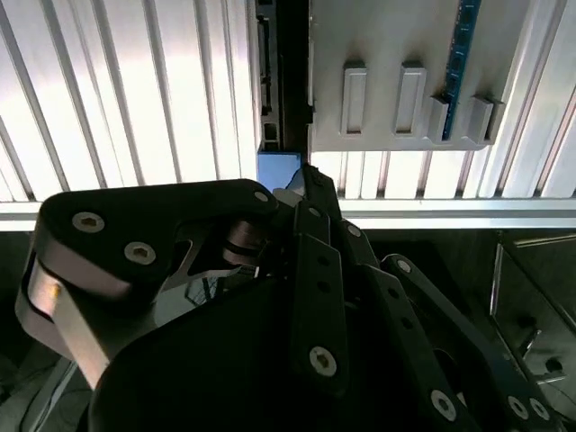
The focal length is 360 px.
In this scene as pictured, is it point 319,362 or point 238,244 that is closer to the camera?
point 319,362

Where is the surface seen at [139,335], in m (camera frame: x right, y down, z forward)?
(-0.030, 0.025, 0.073)

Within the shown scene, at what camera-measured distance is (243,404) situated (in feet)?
0.199

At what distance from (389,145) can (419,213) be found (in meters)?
0.091

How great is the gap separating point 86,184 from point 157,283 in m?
0.336

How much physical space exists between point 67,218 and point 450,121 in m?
0.287

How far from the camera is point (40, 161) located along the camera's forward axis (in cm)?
34.4

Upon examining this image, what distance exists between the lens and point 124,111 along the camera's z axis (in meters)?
0.319

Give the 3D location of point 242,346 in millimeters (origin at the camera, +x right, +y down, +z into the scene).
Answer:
(-9, 26, 71)

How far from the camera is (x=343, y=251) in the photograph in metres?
0.119

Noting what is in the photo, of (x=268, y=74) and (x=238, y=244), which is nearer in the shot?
(x=238, y=244)

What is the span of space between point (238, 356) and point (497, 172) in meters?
0.353

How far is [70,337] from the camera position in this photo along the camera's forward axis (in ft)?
0.247

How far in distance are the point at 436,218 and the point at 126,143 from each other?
1.042ft

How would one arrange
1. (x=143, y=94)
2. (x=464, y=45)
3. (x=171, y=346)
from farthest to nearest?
(x=143, y=94), (x=464, y=45), (x=171, y=346)

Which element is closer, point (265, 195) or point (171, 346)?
point (171, 346)

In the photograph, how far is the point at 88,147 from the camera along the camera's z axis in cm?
33.7

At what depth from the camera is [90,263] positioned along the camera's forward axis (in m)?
0.069

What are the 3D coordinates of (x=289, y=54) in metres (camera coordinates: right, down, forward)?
(0.001, -0.067, 0.151)

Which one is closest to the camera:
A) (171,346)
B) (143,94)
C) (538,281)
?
(171,346)

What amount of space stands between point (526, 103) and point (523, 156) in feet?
0.166

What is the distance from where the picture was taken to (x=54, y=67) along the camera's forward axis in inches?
11.78

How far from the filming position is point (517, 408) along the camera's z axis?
82 mm
